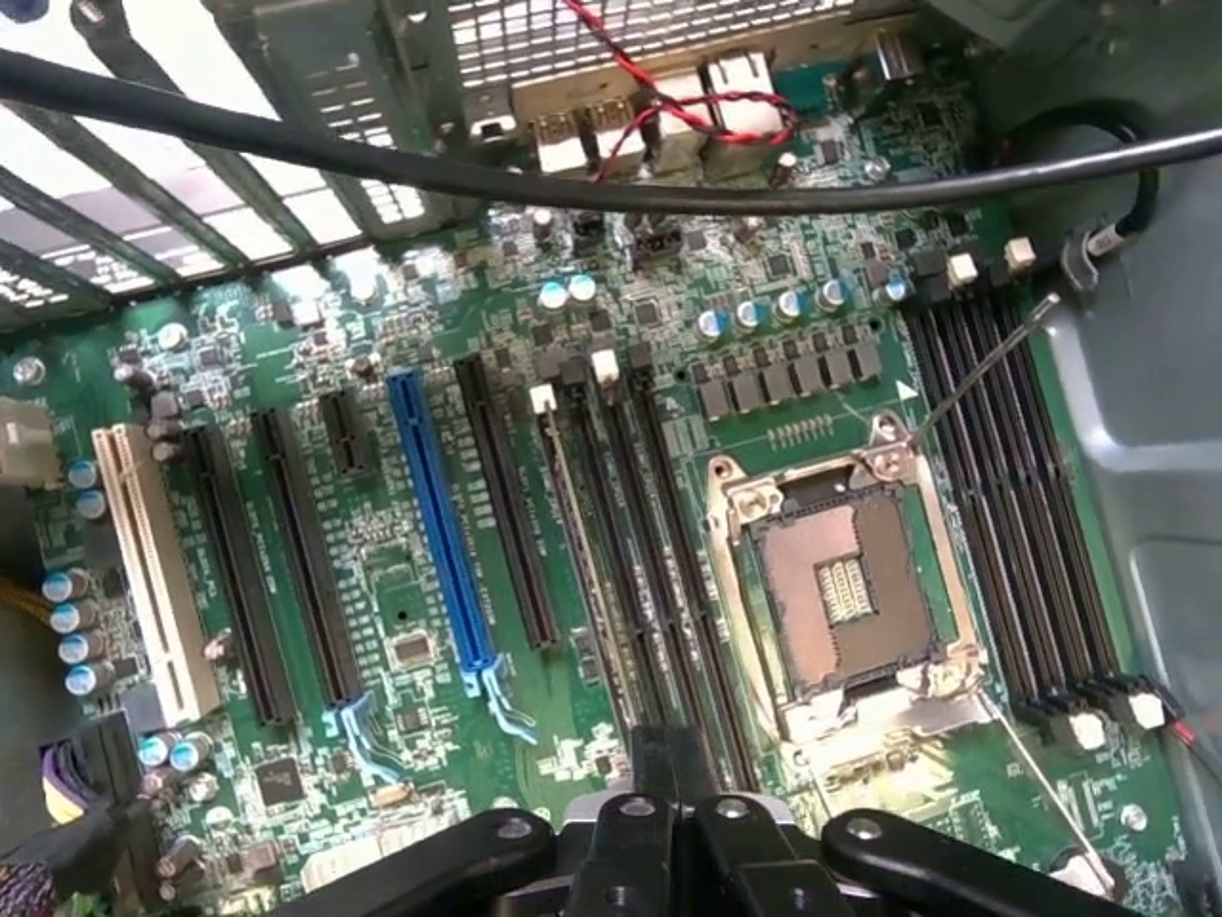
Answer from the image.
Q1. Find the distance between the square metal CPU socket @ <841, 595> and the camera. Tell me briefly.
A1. The square metal CPU socket @ <841, 595> sits about 24.1 centimeters away.

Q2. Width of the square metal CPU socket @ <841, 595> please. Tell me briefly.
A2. 7.8 centimeters, roughly.

